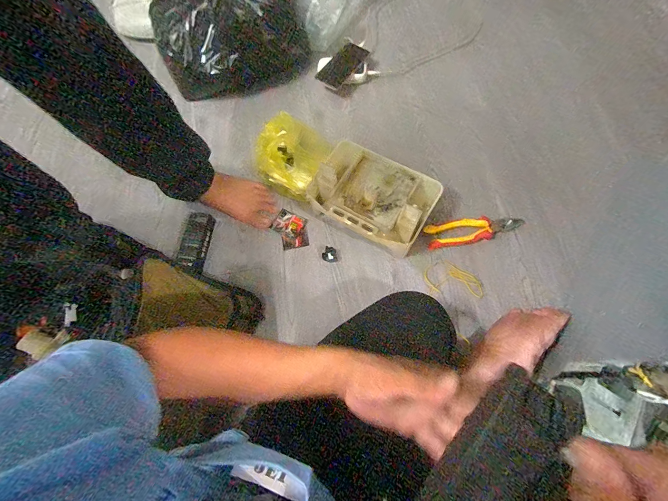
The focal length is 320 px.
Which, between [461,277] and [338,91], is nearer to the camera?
[461,277]

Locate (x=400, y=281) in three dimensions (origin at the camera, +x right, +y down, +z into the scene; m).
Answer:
(0.139, 0.065, 0.658)

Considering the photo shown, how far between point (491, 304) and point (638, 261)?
0.228m

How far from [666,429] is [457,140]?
636 millimetres

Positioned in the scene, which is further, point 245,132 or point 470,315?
point 245,132

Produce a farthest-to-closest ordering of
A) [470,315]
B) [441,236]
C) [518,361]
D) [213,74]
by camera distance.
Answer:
[213,74], [441,236], [470,315], [518,361]

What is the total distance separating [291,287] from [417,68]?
68.6 centimetres

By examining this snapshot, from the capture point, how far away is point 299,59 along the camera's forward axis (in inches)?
32.81

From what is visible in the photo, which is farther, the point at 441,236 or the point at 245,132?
the point at 245,132

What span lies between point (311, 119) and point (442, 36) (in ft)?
1.574

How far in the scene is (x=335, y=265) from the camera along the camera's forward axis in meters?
0.671

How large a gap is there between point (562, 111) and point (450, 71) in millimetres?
298

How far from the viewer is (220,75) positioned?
795mm

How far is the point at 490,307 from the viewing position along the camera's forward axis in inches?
24.11

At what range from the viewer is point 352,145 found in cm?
68.9

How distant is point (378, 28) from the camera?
89.4 centimetres

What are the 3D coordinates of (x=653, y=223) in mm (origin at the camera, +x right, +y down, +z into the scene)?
(524, -45, 517)

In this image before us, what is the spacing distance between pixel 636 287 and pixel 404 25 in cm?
86.8

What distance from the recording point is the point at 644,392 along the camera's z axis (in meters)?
0.448

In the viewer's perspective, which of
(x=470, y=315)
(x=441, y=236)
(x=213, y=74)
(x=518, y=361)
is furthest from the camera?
(x=213, y=74)

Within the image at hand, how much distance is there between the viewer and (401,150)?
30.62 inches

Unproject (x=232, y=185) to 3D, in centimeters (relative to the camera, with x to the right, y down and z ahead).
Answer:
(-23.5, -15.1, 72.9)

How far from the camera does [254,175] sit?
73.9cm
